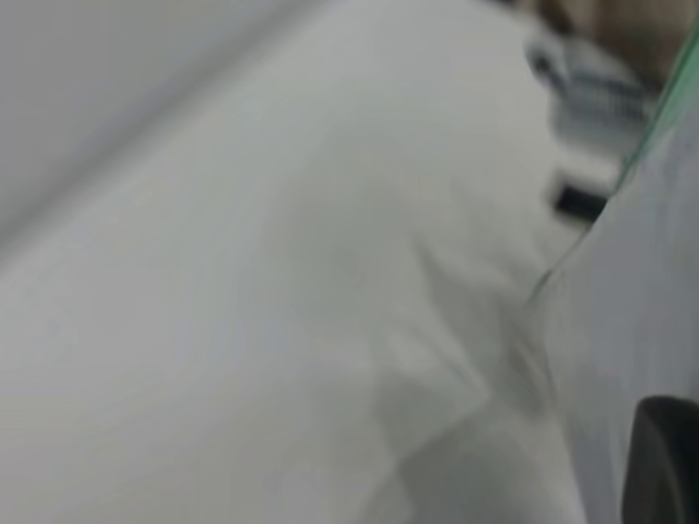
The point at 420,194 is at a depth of 0.548 m.
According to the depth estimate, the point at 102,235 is 0.433 m from the camera.
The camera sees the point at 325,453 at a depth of 0.377 m.
